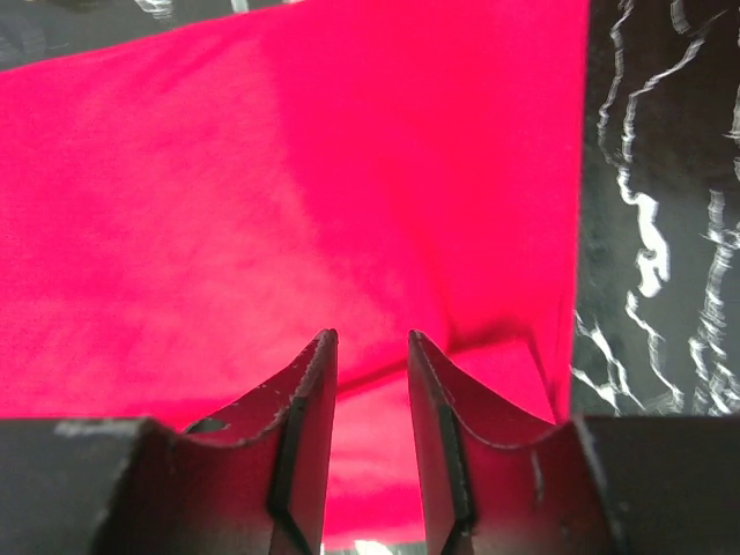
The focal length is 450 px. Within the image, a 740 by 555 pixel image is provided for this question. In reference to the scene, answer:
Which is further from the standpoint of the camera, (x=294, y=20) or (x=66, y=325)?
(x=66, y=325)

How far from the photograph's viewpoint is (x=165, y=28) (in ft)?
0.742

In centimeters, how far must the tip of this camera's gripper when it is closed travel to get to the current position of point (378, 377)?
11.8

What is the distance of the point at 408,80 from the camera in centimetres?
21.6

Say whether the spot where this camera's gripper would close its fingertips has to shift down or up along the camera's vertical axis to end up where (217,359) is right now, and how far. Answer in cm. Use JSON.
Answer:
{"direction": "down", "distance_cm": 2.7}

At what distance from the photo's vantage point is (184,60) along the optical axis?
0.228 meters

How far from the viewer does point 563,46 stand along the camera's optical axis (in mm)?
204

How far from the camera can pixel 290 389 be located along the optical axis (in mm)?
96

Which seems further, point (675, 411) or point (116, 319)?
point (116, 319)

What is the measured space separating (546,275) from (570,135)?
6.9cm

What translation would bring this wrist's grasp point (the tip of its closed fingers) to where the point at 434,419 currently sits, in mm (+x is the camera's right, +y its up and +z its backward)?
(12, -5, 69)

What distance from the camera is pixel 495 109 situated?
0.704 ft

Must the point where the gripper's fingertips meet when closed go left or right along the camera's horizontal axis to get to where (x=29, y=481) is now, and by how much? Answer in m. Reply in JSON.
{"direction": "left", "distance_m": 0.023}

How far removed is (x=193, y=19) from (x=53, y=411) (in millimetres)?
266

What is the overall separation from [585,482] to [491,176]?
208mm

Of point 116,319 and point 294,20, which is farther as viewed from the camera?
point 116,319

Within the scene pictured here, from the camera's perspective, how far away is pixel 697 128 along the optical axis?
0.209 metres

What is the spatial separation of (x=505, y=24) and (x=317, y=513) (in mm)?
211

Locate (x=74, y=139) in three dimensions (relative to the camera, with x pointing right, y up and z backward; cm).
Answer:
(-16.5, 7.9, -24.7)

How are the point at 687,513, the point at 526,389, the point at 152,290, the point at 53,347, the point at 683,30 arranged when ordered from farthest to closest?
1. the point at 53,347
2. the point at 152,290
3. the point at 526,389
4. the point at 683,30
5. the point at 687,513

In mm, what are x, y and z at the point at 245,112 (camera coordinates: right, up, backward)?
(-66, 87, -231)

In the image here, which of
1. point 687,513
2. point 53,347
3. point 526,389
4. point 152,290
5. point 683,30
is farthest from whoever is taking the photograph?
point 53,347

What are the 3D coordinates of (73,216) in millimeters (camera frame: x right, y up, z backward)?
(-175, 38, -261)

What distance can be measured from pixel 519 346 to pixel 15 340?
0.315m

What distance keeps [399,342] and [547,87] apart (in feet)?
0.487

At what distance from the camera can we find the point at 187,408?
288 millimetres

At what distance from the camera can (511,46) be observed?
0.676ft
